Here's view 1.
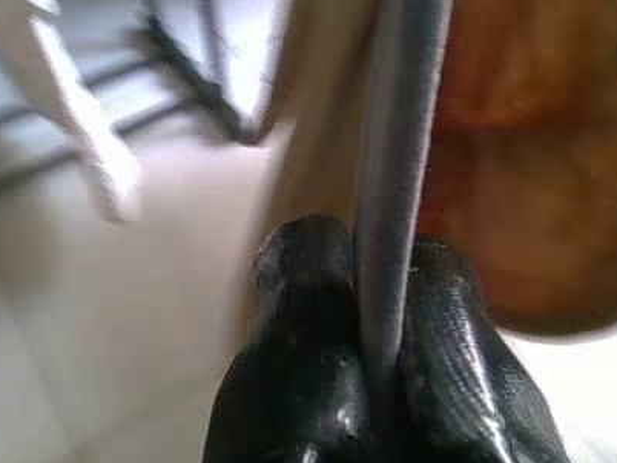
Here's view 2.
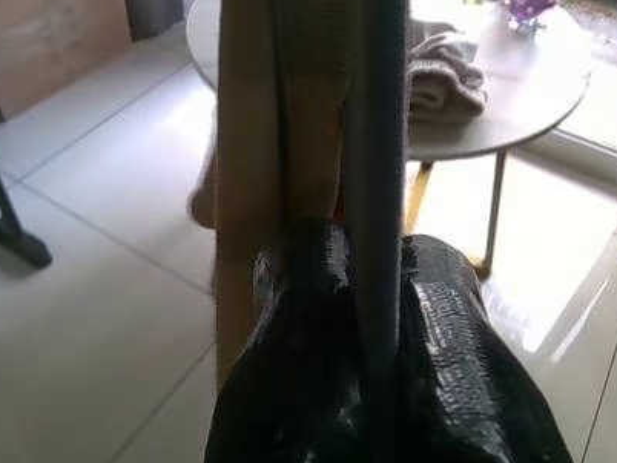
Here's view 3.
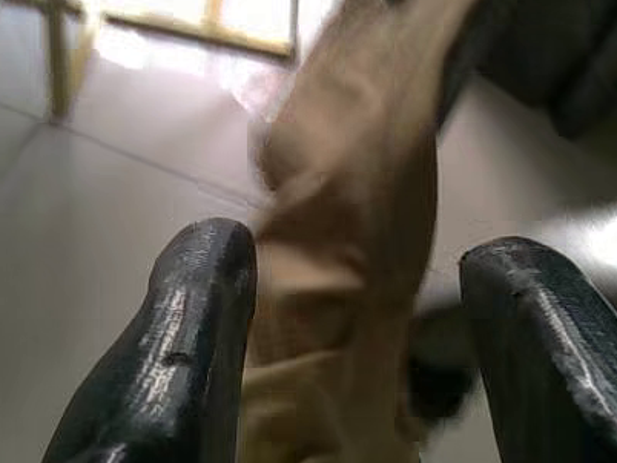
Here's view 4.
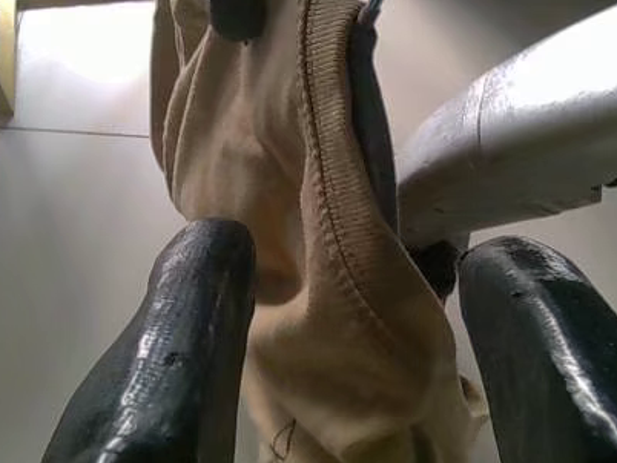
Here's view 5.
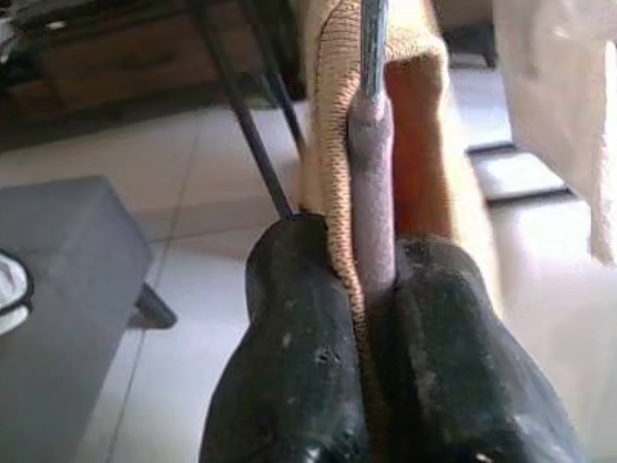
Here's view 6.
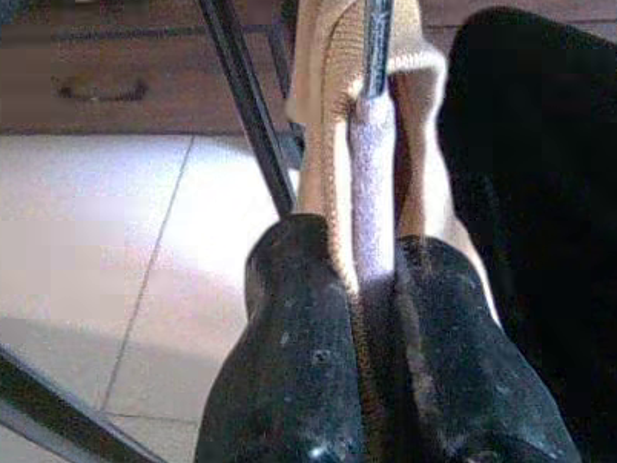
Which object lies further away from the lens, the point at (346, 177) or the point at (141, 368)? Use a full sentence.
Of the point at (346, 177) and the point at (141, 368), the camera is farther from the point at (141, 368).
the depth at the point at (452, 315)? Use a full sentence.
The distance between the lens and the point at (452, 315) is 7.1 cm.
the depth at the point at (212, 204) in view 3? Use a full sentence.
Seen from the camera, the point at (212, 204) in view 3 lies at a depth of 94.2 cm.
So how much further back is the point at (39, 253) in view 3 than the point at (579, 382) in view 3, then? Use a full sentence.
From the viewpoint, the point at (39, 253) in view 3 is farther than the point at (579, 382) in view 3 by approximately 79.7 cm.
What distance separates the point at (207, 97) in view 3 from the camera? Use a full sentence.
Along the camera's viewing axis, the point at (207, 97) in view 3 is 103.2 cm out.
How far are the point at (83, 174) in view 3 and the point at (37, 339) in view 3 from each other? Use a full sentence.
The vector from the point at (83, 174) in view 3 to the point at (37, 339) in view 3 has a length of 25.2 cm.
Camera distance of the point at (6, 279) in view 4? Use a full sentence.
Measured from the camera, the point at (6, 279) in view 4 is 86.0 cm away.
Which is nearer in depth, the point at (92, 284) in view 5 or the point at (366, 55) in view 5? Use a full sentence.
Depth-wise, of the point at (92, 284) in view 5 and the point at (366, 55) in view 5, the nearer is the point at (366, 55) in view 5.
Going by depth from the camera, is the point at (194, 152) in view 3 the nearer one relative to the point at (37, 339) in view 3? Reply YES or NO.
NO
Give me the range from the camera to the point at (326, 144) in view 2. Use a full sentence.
The z-distance from the camera to the point at (326, 144) in view 2 is 11.4 cm.
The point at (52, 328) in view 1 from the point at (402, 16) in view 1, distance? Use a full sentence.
A string stretched from the point at (52, 328) in view 1 to the point at (402, 16) in view 1 would measure 93.4 cm.
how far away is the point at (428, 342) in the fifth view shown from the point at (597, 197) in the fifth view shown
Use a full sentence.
The distance separating the point at (597, 197) in the fifth view shown and the point at (428, 342) in the fifth view shown is roughly 86.1 cm.
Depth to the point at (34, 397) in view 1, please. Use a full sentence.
From where the picture was taken, the point at (34, 397) in view 1 is about 85.5 cm away.
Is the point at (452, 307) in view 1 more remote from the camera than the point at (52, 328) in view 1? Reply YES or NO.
NO
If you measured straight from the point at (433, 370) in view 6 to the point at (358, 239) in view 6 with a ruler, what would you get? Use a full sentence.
The distance of the point at (433, 370) in view 6 from the point at (358, 239) in view 6 is about 2.0 cm.
